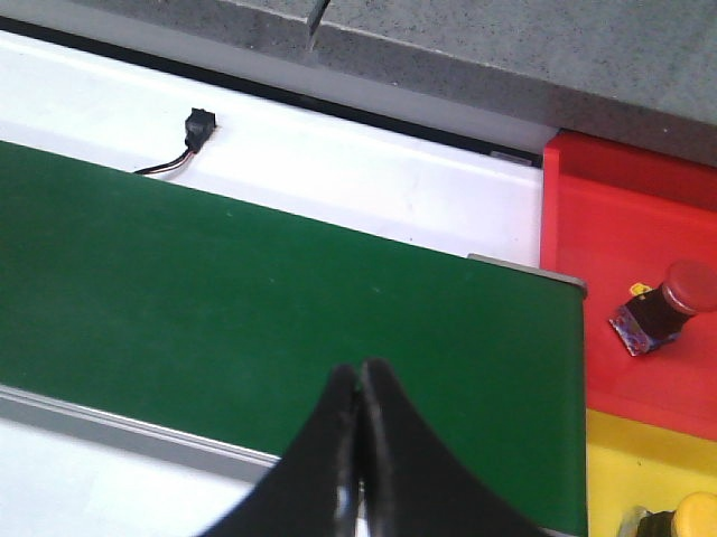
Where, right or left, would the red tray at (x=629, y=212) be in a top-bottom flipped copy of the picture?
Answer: right
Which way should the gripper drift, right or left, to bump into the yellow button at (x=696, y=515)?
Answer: right
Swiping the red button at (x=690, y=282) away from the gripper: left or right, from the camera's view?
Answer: right
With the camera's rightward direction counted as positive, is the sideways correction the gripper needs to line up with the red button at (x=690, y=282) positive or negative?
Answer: positive
